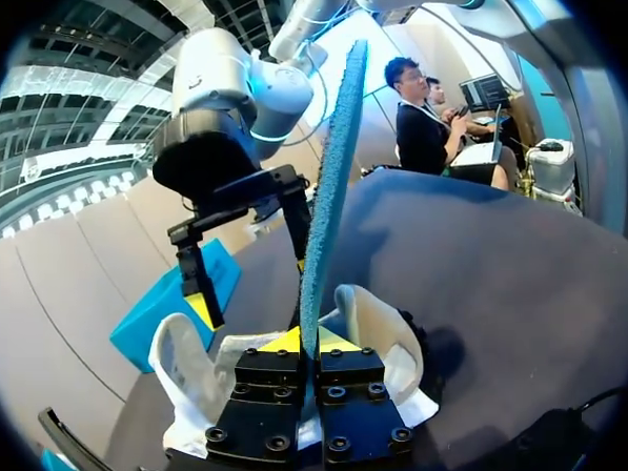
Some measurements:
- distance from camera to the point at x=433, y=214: 37.1cm.
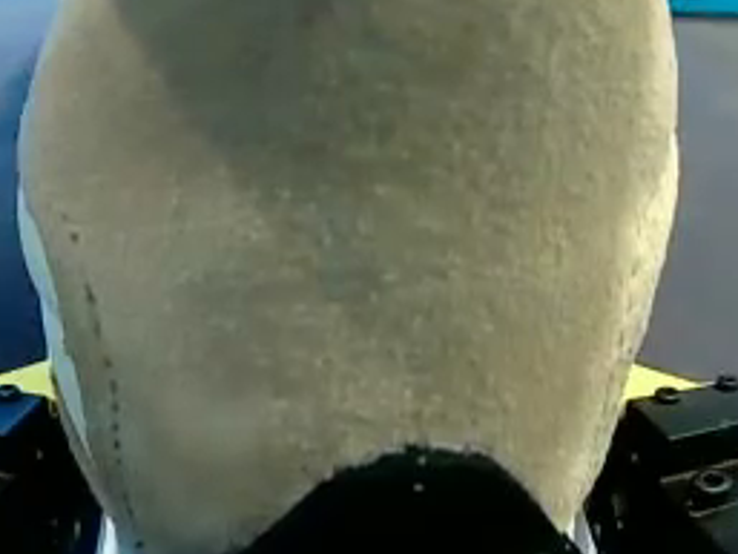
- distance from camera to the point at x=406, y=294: 5.4cm.
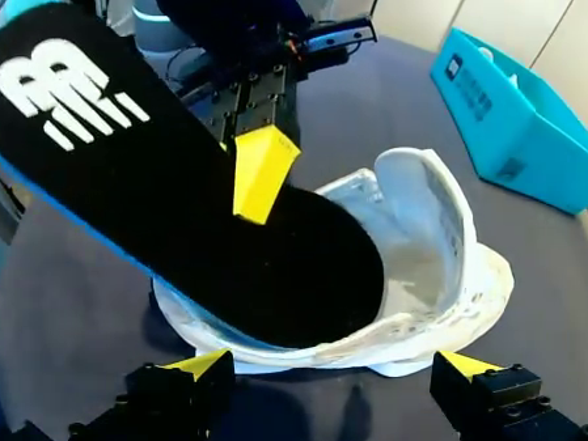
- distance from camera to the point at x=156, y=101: 8.1cm.
